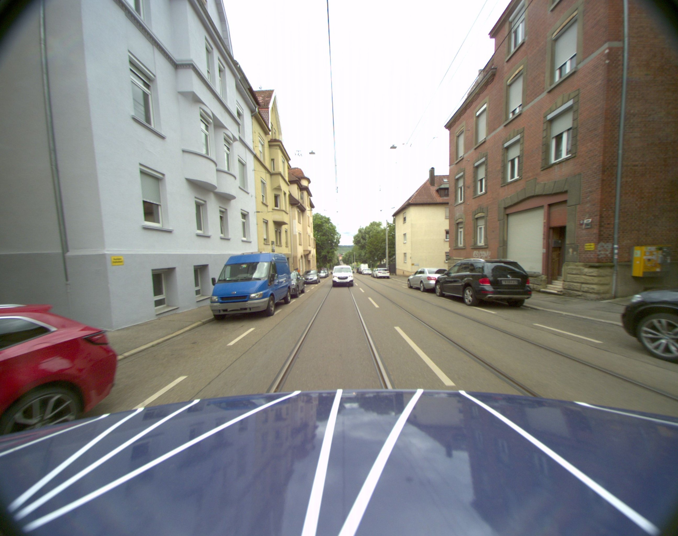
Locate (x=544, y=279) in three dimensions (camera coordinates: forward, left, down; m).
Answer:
(10.49, -9.01, 0.41)

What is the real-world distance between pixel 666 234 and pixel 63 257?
60.0 feet

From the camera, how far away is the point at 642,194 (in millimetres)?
8050

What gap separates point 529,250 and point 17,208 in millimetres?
18102

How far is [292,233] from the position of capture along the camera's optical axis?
33232mm

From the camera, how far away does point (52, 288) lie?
605 centimetres

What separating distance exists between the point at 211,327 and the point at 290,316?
255 cm

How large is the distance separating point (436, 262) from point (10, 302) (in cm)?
3192

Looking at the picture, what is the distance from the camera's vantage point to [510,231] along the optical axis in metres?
12.8

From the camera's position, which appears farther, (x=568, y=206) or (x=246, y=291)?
(x=568, y=206)

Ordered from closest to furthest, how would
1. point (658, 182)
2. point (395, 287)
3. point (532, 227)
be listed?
point (658, 182), point (532, 227), point (395, 287)

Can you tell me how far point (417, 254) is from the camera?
99.3 feet

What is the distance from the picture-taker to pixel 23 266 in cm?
602

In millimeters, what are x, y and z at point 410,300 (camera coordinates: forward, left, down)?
(11522, -3385, 1434)

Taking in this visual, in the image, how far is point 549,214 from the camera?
10239 mm

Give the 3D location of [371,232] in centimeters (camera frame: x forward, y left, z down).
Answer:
(7731, -1020, -1233)

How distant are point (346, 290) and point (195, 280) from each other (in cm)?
1026

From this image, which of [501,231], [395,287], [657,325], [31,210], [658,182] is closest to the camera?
[657,325]

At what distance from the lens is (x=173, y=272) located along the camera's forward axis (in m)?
8.52

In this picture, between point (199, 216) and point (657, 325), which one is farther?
point (199, 216)

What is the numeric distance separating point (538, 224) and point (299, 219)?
1167 inches

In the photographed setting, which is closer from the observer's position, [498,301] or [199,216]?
[498,301]

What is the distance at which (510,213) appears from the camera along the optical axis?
12.6m
